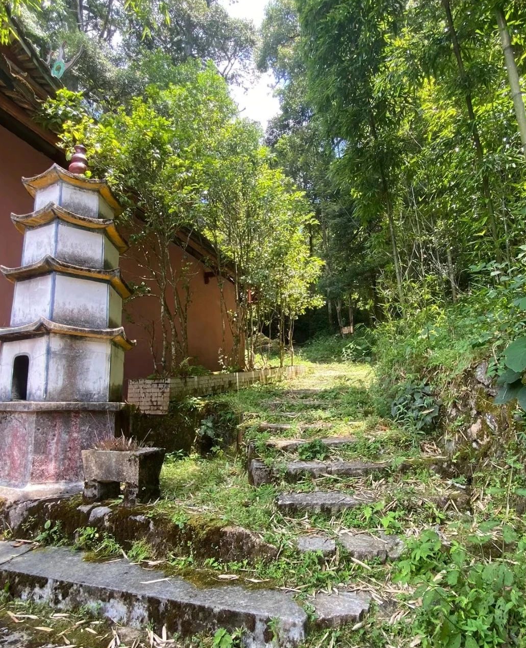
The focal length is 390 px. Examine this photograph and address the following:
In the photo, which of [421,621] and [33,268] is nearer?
[421,621]

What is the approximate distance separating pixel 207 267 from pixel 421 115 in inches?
159

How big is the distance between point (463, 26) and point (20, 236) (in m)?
5.08

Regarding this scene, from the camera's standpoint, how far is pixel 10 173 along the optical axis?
5000 millimetres

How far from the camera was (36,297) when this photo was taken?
10.5 feet

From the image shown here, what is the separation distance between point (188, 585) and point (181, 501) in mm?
798

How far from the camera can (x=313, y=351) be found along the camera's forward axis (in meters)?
12.7

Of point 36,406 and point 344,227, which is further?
point 344,227

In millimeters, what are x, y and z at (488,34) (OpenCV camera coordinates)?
(1664, -2126, 2811)

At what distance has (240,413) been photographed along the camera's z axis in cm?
404

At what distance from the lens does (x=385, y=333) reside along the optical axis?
439 centimetres

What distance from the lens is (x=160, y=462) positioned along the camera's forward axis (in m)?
2.68

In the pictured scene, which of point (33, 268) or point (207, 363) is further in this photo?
point (207, 363)

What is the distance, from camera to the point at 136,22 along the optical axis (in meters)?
13.6

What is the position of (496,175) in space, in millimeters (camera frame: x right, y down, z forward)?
(1752, -1110, 2836)

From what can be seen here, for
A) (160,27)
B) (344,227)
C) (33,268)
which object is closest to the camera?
(33,268)

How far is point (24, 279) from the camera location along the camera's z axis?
3.31 metres

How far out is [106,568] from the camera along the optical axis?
2065mm

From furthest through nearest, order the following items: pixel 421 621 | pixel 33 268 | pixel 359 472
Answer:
pixel 33 268
pixel 359 472
pixel 421 621

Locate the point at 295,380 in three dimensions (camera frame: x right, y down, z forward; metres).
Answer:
(0.57, 0.97, 6.58)

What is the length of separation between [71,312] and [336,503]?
8.00 ft

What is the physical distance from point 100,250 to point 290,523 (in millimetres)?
2664

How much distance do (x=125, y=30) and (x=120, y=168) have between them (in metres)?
12.7
